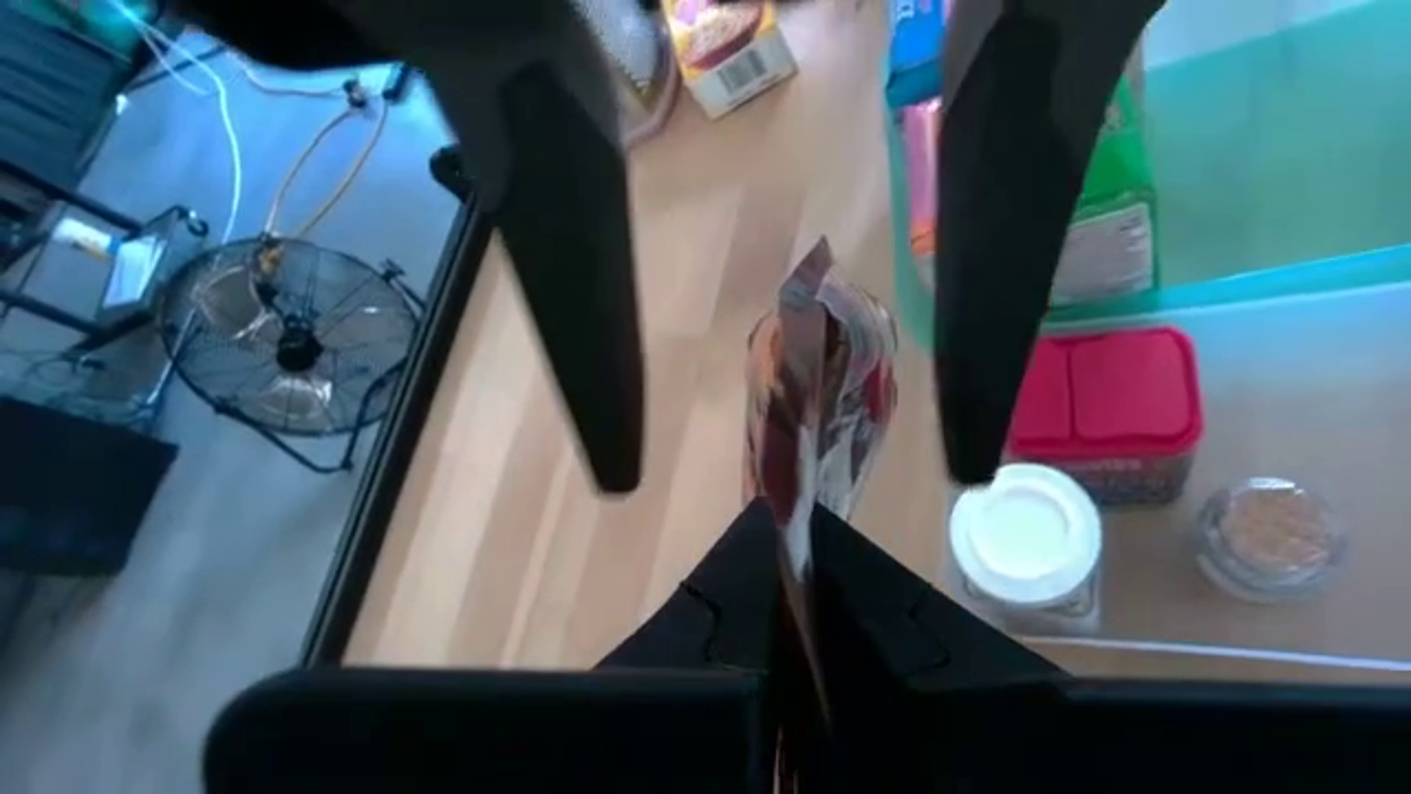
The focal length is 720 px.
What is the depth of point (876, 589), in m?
0.074
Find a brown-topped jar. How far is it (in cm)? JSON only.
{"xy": [1259, 530], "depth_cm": 23.7}
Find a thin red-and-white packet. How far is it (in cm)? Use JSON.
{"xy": [814, 409], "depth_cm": 10.3}
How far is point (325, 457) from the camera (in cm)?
196.3
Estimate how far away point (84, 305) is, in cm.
284.0
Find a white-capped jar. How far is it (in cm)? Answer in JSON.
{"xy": [1030, 537], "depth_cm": 22.5}
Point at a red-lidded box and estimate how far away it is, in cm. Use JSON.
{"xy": [1105, 398], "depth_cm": 25.4}
